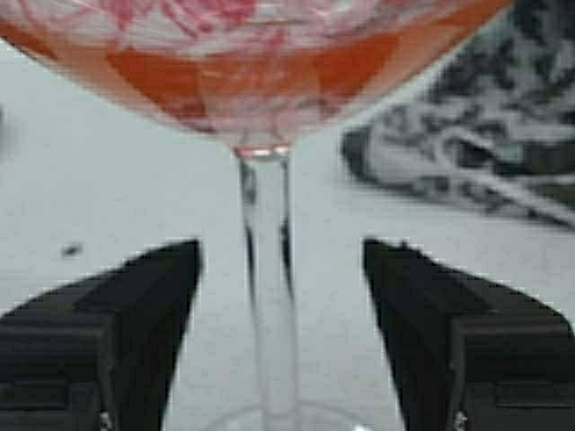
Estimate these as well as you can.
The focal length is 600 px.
### What's the depth to pixel (180,150)? Answer in mm.
344 mm.

### The stem located at (267,295) and pixel (105,57): which is further from the camera?
The stem located at (267,295).

### Could you estimate how much farther pixel (151,196) is from the camera than pixel (443,347)? Answer in mm.
203 mm.

### Along the viewing direction, how far away is pixel (115,196)? Answer in mm.
300 mm.

### Depth check: which is nearer the camera, pixel (345,60) or pixel (203,305)?
Pixel (345,60).

### Estimate the true distance between the stem located at (267,295) and pixel (151,196). Answer in mm.
178 mm.

### How far off is pixel (115,196) from pixel (105,57)? Answer in mm.
225 mm.

